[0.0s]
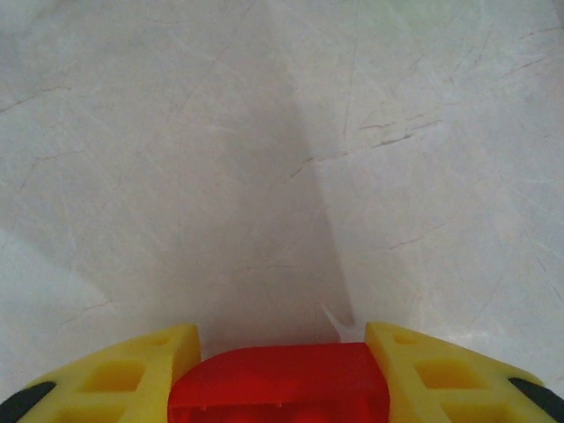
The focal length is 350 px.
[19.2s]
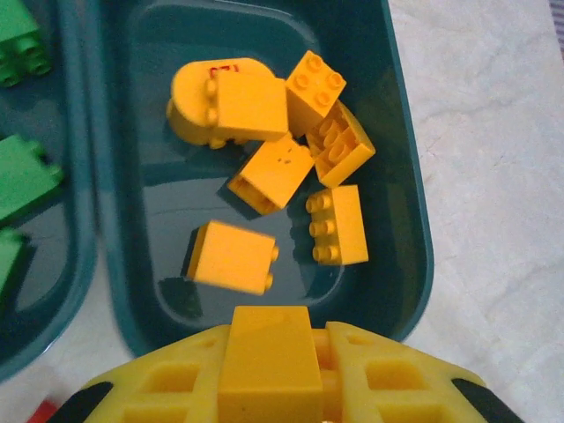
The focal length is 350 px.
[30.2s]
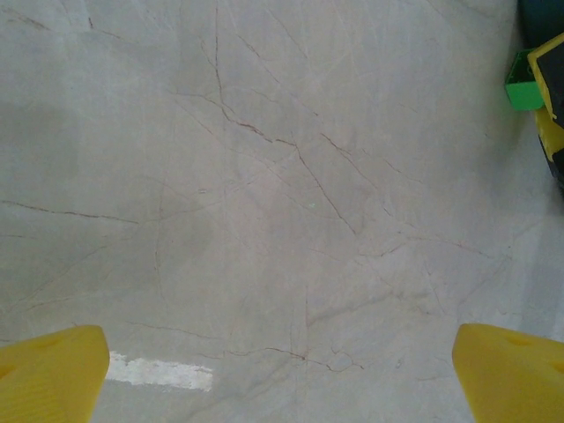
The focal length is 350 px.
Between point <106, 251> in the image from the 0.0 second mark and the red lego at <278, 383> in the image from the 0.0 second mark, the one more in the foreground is the red lego at <278, 383> in the image from the 0.0 second mark.
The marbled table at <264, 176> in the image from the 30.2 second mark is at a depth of 14 cm.
